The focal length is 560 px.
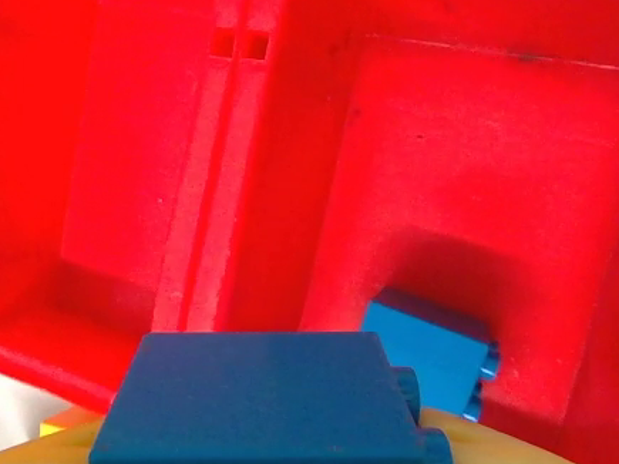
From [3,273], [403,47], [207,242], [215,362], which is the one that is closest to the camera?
[215,362]

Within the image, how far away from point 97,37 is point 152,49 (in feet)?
0.081

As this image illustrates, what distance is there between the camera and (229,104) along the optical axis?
14.5 centimetres

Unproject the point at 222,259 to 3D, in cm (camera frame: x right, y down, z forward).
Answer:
(-2.3, 0.7, 14.8)

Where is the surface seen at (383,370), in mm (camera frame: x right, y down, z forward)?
(10, 19, 78)

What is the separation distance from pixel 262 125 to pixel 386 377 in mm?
86

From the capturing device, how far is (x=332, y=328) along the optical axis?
21.8cm

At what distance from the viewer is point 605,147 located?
0.617 feet

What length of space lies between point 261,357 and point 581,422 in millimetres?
138

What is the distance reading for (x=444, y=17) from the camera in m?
0.172

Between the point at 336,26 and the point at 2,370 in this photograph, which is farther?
the point at 2,370

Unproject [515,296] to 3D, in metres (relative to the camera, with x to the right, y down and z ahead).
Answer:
(0.071, 0.022, 0.199)

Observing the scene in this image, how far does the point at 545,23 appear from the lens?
0.162 m

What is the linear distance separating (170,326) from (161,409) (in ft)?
0.294

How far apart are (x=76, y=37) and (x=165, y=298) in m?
0.138

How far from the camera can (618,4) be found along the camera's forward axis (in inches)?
5.52

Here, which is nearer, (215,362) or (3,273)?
(215,362)

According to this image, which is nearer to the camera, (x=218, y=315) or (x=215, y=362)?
(x=215, y=362)

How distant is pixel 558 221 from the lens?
193 mm

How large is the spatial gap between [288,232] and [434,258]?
0.057 m

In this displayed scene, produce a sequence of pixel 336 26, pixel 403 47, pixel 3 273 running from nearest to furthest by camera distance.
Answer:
pixel 336 26 < pixel 403 47 < pixel 3 273

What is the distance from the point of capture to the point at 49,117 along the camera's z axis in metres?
0.227

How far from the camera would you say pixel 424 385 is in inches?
7.05
